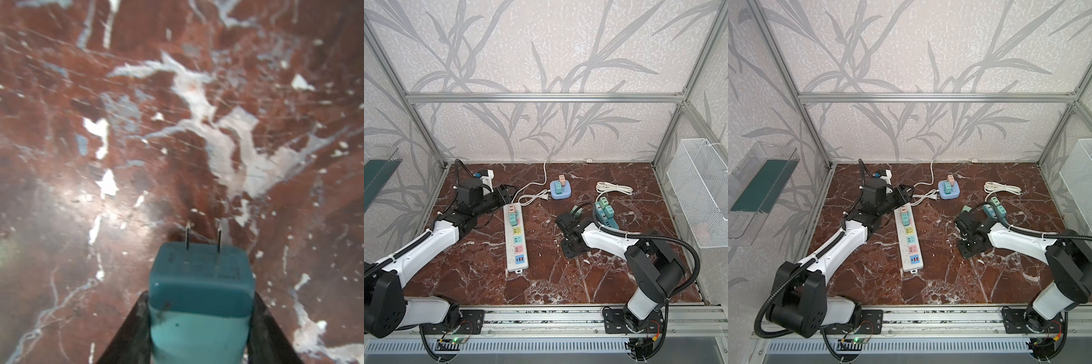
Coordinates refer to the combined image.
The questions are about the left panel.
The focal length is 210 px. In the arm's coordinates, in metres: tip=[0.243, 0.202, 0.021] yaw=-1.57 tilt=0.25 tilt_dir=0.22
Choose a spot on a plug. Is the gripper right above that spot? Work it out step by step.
Plug: at (200, 277)
Going straight down, the gripper lands at: (193, 300)
Offset right in the picture ≈ 0.003 m
Offset up in the picture ≈ 0.020 m
Picture right, in the arm's axes = (cos(yaw), sin(yaw)) = (cos(-1.57), sin(-1.57)) = (0.001, -1.000)
Picture up, in the arm's axes = (-sin(yaw), cos(yaw)) = (1.000, 0.001)
Move = offset right * picture right + offset up * picture up = 0.003 * (0.001, -1.000) + 0.020 * (1.000, 0.001) = (0.020, -0.003) m
New position = tip + move = (0.243, 0.202) + (0.020, -0.003) = (0.263, 0.199) m
Length of the move = sqrt(0.020^2 + (-0.003)^2) = 0.02022 m
Lined up (within 0.02 m)? 0.02022 >= 0.02, so no
